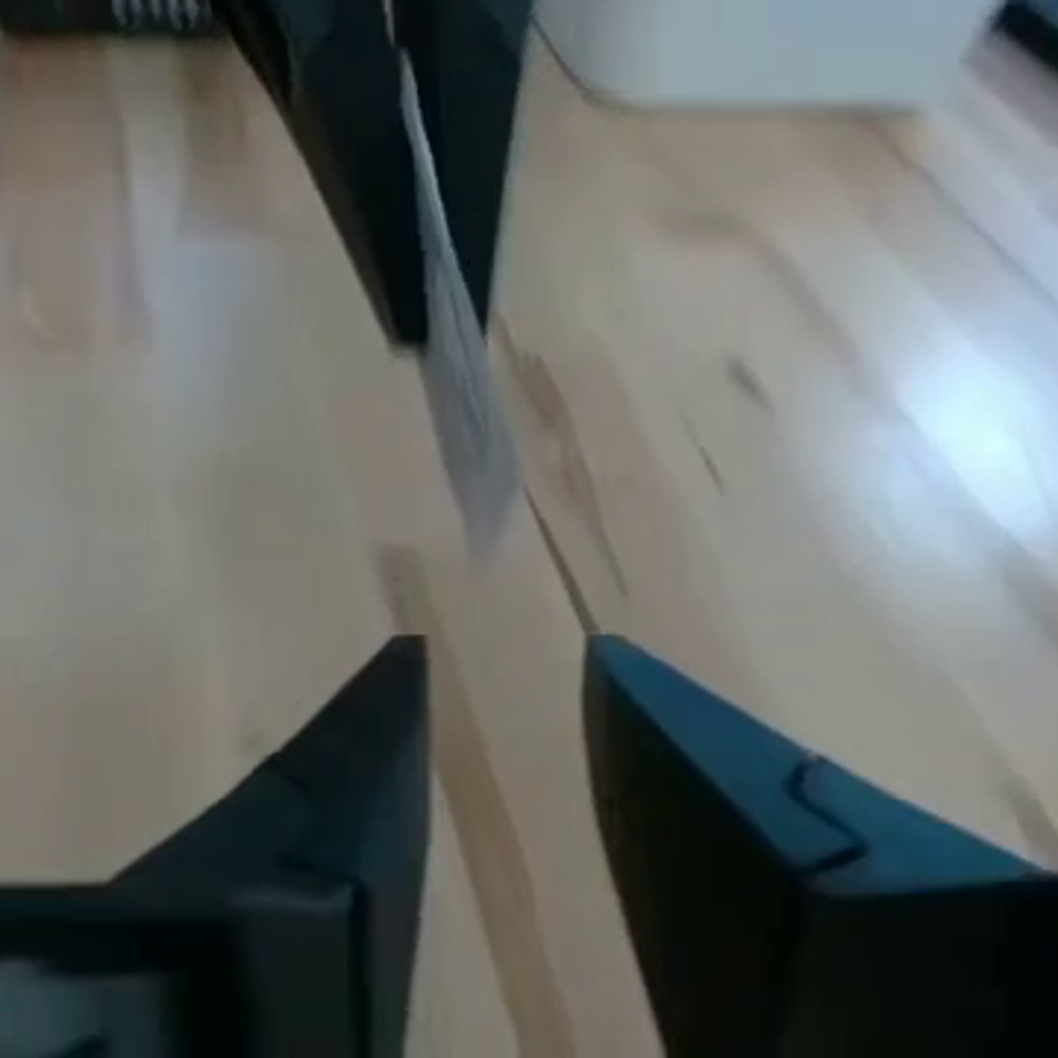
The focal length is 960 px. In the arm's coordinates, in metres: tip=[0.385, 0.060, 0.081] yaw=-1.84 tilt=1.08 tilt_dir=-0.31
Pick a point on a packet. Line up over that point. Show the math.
Packet: at (456, 327)
Spot straight below the gripper: (460, 951)
Offset right in the image ~ -0.010 m
Offset up in the image ~ 0.041 m
Image right, in the arm's axes = (cos(yaw), sin(yaw)) = (cos(-1.84), sin(-1.84)) = (-0.266, -0.964)
Image up, in the arm's axes = (-sin(yaw), cos(yaw)) = (0.964, -0.266)
Move = offset right * image right + offset up * image up = -0.010 * (-0.266, -0.964) + 0.041 * (0.964, -0.266) = (0.042, -0.001) m
Goal = tip + move = (0.385, 0.060) + (0.042, -0.001) = (0.427, 0.059) m
Length of the move = sqrt(0.042**2 + (-0.001)**2) = 0.042 m
Lined up to begin with (within 0.02 m)? 0.042 >= 0.02, so no
